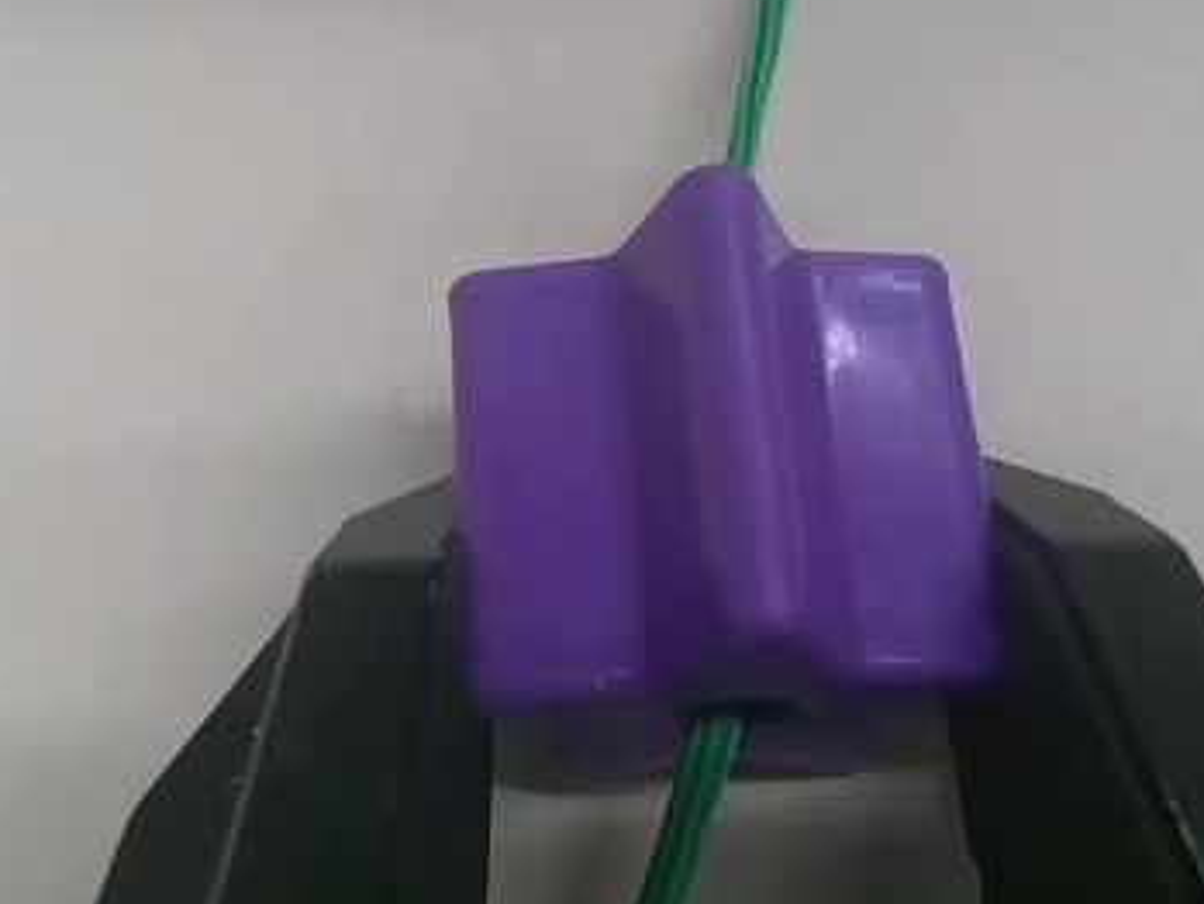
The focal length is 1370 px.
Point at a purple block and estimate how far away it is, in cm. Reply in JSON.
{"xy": [722, 491], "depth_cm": 7.4}
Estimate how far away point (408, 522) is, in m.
0.085
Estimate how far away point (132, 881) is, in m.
0.063
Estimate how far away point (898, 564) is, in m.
0.077
